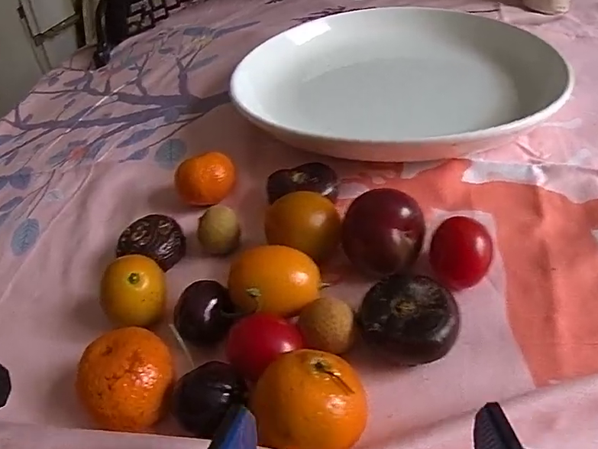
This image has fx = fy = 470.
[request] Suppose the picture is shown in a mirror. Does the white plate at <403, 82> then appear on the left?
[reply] Yes.
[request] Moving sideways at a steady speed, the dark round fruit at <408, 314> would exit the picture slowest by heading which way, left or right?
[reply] Left.
